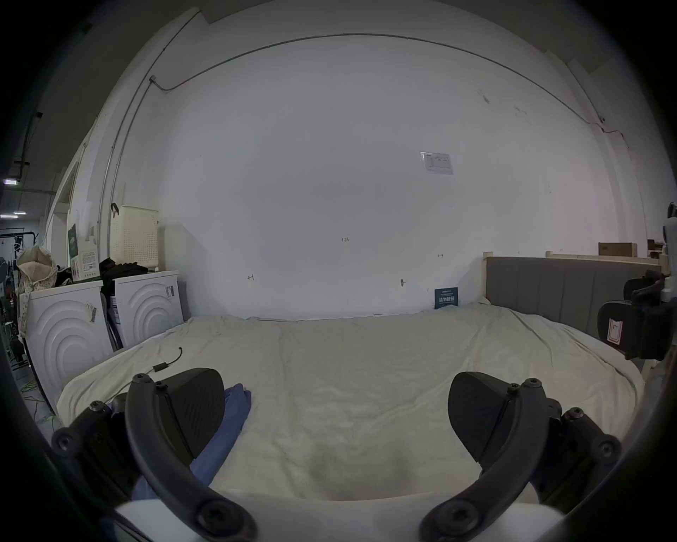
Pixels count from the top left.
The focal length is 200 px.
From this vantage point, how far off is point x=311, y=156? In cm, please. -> about 118 cm
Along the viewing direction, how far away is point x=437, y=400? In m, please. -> about 0.38 m
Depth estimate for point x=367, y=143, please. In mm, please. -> about 1152 mm
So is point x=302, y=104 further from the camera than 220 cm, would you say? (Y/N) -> N
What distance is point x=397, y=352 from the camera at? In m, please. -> about 0.65 m
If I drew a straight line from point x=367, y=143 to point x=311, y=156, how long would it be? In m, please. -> about 0.38 m
